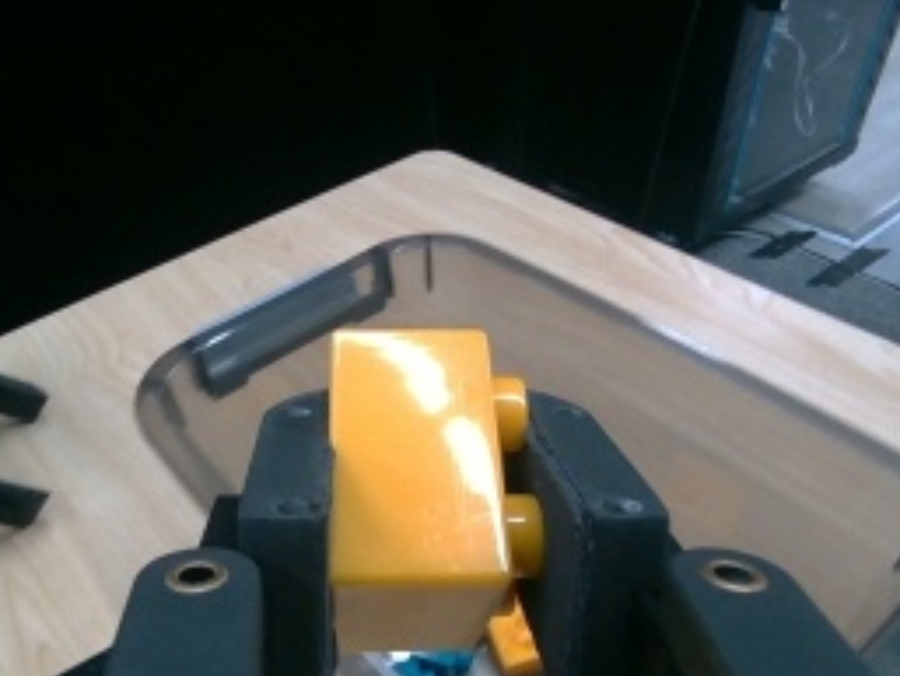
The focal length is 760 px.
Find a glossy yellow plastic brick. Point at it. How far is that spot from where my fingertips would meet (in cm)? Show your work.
Where the fingertips would meet: pixel (418, 454), depth: about 11.2 cm
Glossy yellow plastic brick: pixel (418, 548), depth: about 8.6 cm
Forward = object depth - fingertip depth = 8.6 - 11.2 = -2.6 cm
Right of the fingertips: about -0.2 cm
Down from the fingertips: about 0.9 cm
Distance = sqrt(forward^2 + right^2 + down^2) = sqrt((-2.6)^2 + (-0.2)^2 + 0.9^2) = 2.8 cm
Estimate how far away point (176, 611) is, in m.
0.065
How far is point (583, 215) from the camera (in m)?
0.580
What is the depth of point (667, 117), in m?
1.392
